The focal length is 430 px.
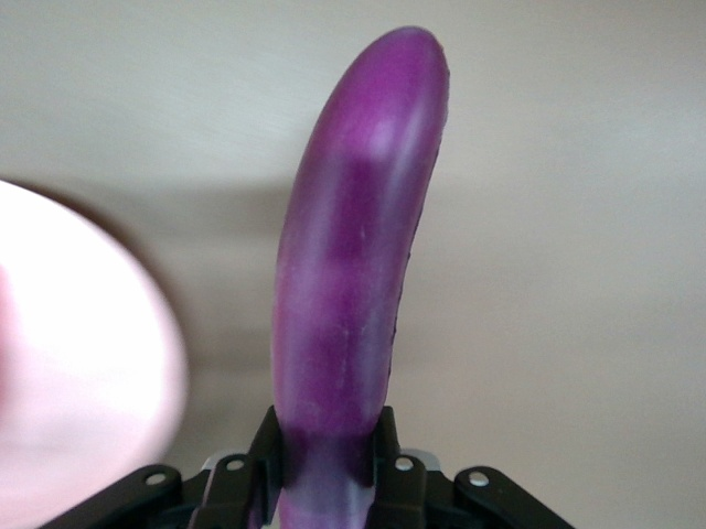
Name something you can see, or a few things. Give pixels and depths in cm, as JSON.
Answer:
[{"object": "eggplant", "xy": [353, 287], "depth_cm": 11.2}]

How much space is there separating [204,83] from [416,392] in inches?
8.95

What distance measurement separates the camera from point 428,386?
0.951ft

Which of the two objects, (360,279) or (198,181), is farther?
(198,181)

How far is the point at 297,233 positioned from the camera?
116 mm

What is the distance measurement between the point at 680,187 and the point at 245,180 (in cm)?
28.5

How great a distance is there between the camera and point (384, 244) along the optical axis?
11.0cm

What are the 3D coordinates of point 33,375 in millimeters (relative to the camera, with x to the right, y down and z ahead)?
(-177, 58, 233)

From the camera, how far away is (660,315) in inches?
12.20

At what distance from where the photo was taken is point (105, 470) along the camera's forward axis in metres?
0.25

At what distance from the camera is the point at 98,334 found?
232 millimetres

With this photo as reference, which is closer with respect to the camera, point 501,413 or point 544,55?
point 544,55

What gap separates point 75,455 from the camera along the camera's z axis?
0.25 metres

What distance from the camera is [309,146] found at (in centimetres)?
11.6

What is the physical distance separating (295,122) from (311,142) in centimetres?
13.0

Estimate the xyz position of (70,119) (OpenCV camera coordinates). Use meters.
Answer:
(-0.145, -0.076, 0.214)

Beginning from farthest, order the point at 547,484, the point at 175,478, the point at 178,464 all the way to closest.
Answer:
the point at 547,484 → the point at 178,464 → the point at 175,478

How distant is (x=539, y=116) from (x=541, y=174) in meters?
0.04
